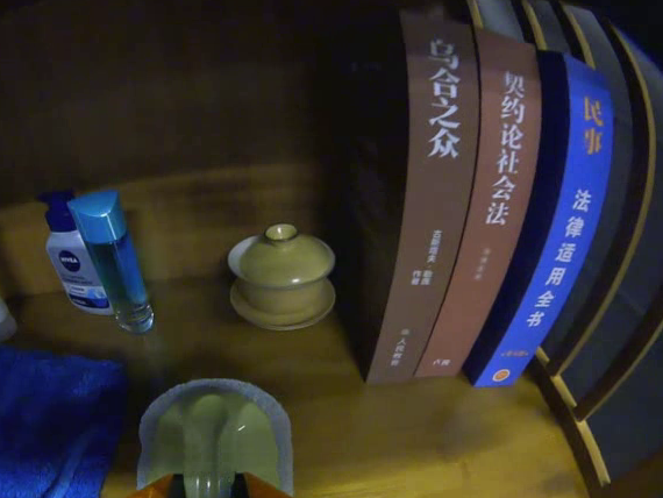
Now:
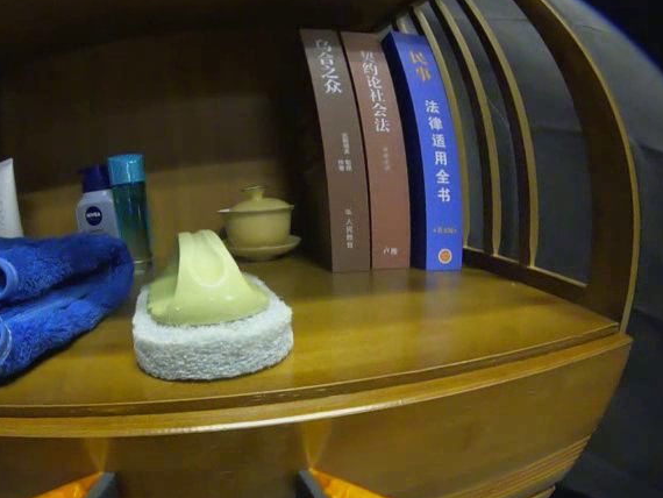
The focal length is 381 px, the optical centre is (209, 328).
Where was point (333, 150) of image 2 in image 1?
[412, 253]
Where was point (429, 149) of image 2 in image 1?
[548, 264]
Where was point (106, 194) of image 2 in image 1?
[79, 240]
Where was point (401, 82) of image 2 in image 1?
[556, 147]
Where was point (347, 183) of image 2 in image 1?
[416, 300]
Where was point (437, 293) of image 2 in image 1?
[466, 469]
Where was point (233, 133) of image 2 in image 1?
[252, 121]
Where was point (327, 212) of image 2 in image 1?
[378, 323]
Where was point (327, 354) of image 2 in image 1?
out of view
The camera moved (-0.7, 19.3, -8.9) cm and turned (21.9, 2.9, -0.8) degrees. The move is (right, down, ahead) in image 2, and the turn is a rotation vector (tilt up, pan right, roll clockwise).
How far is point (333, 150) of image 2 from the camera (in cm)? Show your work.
Match in image 1: (412, 253)
Lens distortion: too large to triangulate
Estimated depth ≈ 26.8 cm
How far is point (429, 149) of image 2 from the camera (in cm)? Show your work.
Match in image 1: (548, 264)
Lens distortion: too large to triangulate
Estimated depth ≈ 24.5 cm
